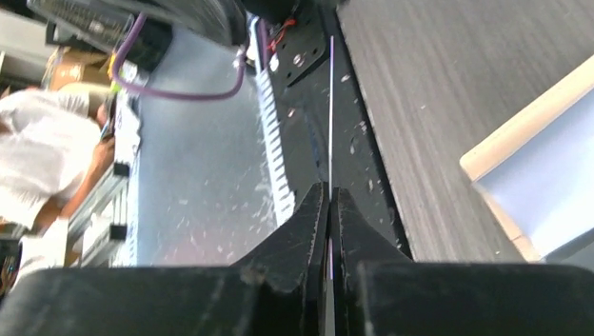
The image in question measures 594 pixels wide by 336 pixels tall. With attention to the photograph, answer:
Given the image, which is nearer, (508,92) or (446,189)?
(508,92)

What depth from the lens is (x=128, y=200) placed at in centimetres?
72.6

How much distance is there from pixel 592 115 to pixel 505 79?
0.213ft

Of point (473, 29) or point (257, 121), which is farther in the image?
point (257, 121)

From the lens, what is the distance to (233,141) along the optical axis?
0.495 meters

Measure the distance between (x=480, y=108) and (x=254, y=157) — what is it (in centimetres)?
25.5

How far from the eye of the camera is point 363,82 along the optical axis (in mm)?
349

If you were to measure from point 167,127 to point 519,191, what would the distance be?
1.828 ft

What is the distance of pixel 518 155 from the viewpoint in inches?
8.64

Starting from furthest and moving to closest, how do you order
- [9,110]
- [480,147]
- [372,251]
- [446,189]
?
[9,110]
[446,189]
[480,147]
[372,251]

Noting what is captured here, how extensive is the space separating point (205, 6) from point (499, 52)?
0.706ft

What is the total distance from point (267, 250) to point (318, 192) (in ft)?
0.156

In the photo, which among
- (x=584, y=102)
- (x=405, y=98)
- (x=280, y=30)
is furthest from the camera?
(x=280, y=30)

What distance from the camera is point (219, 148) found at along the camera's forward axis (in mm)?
517

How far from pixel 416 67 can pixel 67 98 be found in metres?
1.730

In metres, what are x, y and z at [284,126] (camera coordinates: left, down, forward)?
(0.012, -0.043, 0.418)

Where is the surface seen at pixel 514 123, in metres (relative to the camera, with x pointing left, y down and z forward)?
(-0.128, -0.026, 0.229)

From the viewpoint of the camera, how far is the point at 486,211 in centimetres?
24.6

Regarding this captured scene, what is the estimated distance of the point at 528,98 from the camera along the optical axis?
0.772 ft

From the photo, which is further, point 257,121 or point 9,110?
point 9,110

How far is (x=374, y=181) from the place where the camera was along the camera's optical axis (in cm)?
31.9

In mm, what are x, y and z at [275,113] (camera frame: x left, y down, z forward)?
(22, -58, 437)

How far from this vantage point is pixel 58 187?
1.461 meters
